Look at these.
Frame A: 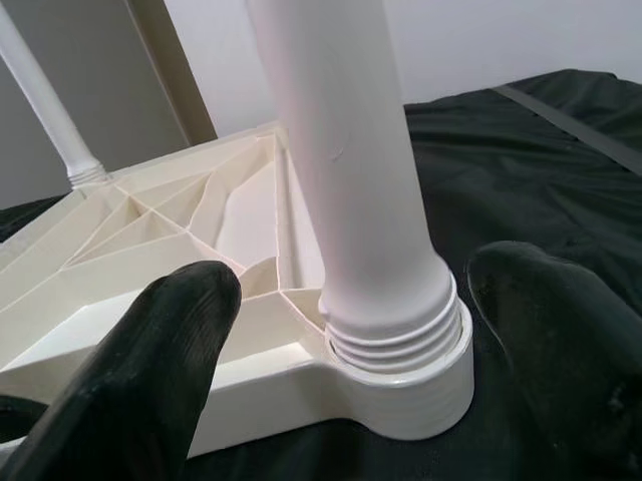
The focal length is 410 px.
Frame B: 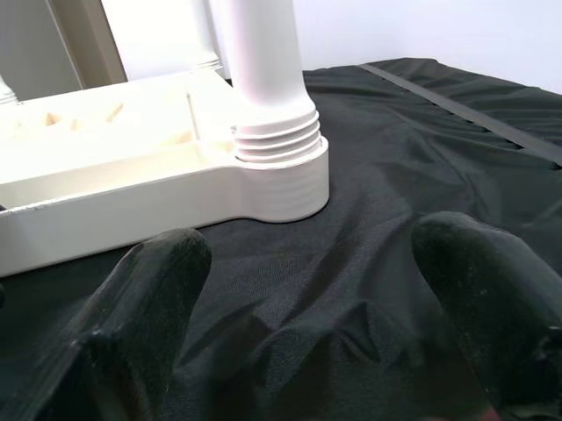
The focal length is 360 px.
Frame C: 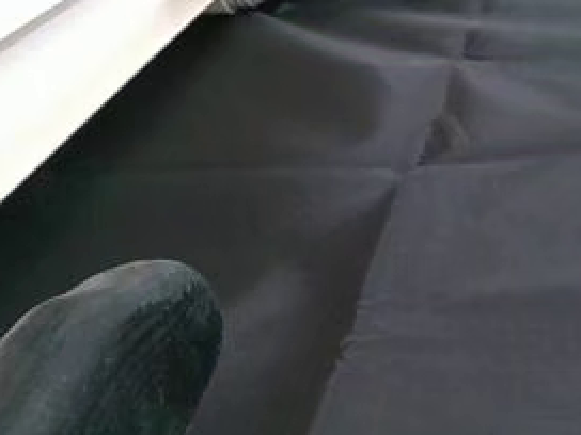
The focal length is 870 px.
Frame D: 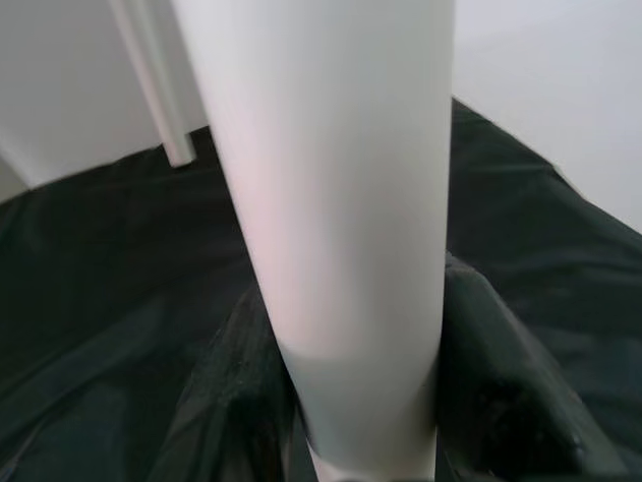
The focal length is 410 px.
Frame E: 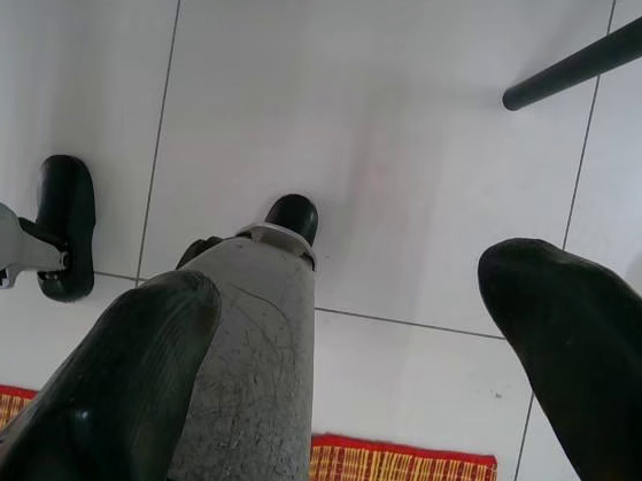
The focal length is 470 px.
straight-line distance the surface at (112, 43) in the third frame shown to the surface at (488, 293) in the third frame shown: 24 cm
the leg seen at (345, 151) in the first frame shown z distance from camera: 11 cm
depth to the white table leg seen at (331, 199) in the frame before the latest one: 5 cm
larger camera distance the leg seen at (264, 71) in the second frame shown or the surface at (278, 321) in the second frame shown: the leg seen at (264, 71) in the second frame shown
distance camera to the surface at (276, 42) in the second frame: 16 cm
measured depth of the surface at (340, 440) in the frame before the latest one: 7 cm
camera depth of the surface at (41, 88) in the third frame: 38 cm
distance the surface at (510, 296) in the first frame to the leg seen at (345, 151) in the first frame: 5 cm
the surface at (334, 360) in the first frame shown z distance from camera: 14 cm
